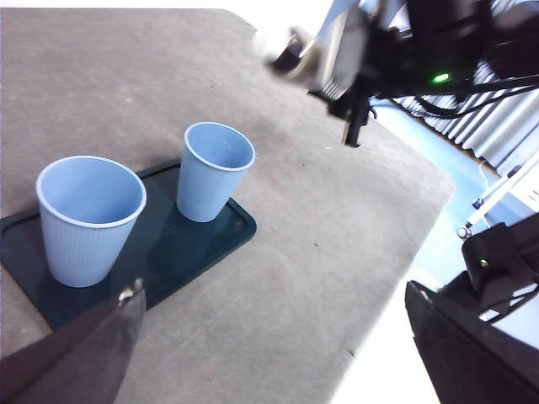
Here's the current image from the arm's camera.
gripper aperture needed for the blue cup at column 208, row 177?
3 in
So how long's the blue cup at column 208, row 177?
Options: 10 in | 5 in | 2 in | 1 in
5 in
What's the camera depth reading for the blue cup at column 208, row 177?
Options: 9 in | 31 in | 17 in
17 in
